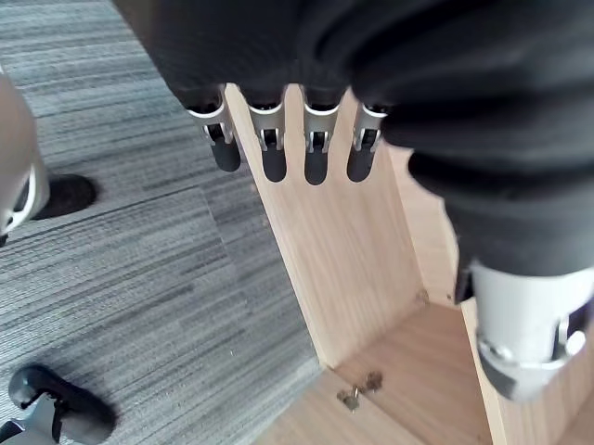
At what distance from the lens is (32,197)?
0.267 m

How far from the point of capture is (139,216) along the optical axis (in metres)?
0.527

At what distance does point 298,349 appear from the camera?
2.276 feet

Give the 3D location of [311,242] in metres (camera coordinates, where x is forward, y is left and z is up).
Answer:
(0.630, -0.012, -0.027)

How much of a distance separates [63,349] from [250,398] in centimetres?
37.2

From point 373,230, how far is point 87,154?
605 mm

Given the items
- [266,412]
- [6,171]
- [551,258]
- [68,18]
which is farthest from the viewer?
[266,412]

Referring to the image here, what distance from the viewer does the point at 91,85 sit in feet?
1.611

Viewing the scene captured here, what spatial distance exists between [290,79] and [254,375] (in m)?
0.691

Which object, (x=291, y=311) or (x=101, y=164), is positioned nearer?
(x=101, y=164)

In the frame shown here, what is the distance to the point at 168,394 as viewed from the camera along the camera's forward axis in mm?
554

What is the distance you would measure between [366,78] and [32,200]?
35.4 cm

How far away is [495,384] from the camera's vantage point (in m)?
0.068

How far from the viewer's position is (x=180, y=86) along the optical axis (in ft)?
0.232

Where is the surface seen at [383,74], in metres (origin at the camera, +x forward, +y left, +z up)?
(0.049, -0.014, 0.027)

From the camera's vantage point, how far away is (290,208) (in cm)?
60.6

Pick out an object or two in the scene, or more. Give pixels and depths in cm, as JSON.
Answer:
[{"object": "wood panel", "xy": [343, 259], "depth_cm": 66.8}]

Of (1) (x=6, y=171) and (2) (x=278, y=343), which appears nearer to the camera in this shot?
(1) (x=6, y=171)
